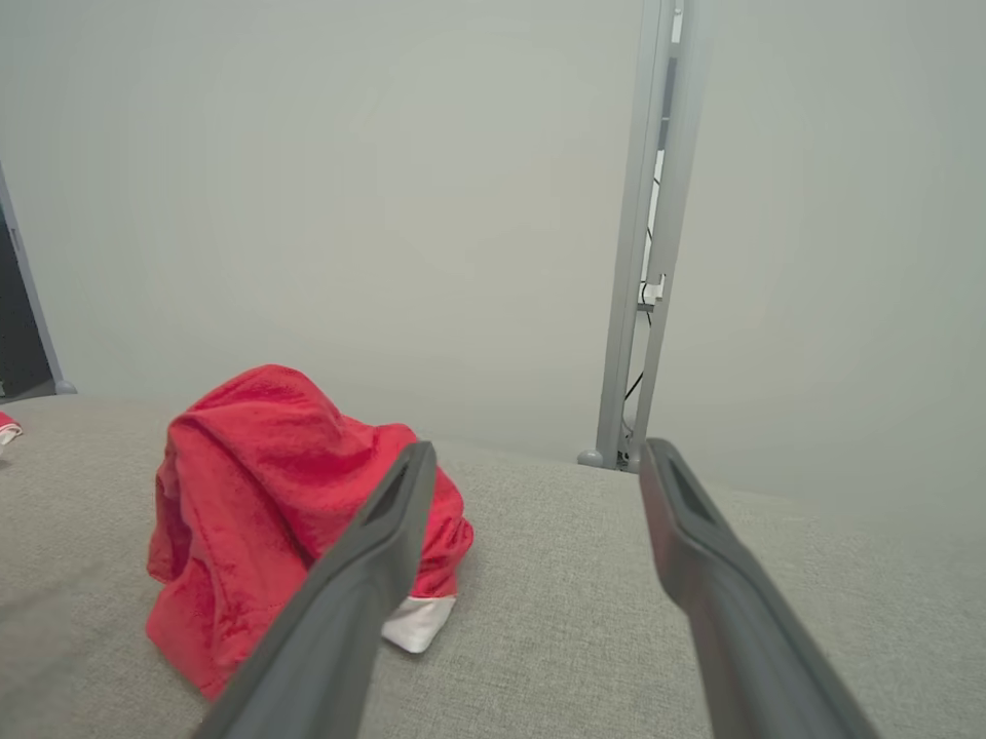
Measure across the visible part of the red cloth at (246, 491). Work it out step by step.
Physical size ≈ 12.3 cm
Opposite edges: (148, 619), (322, 394)
Size in the image = √((322 - 148)² + (619 - 394)²) = 284 px
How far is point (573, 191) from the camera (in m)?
0.613
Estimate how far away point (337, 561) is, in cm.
7.6
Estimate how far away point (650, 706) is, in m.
0.227
